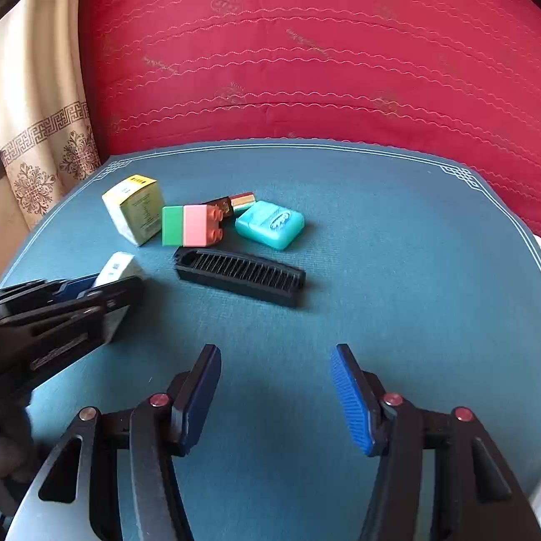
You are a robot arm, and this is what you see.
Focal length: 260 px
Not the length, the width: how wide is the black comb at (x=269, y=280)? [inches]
Approximately 1 in

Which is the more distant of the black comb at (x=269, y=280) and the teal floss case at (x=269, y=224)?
The teal floss case

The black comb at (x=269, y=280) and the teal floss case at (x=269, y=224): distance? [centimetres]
Approximately 5 cm

